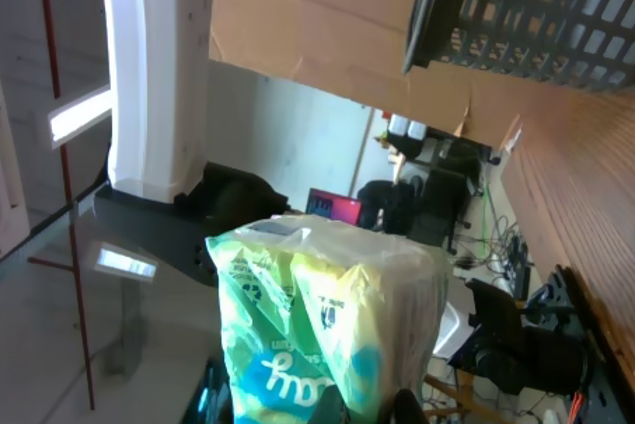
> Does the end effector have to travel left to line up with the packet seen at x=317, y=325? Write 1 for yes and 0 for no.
1
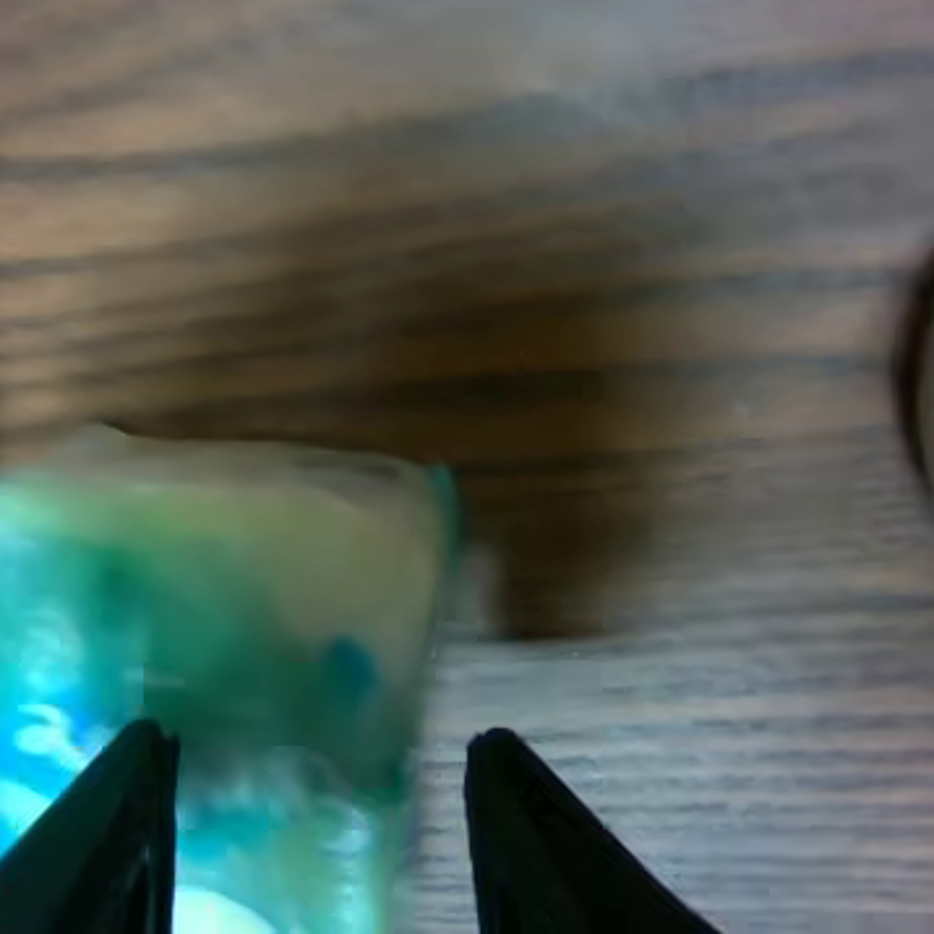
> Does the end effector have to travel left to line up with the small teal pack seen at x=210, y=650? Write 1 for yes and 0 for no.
1
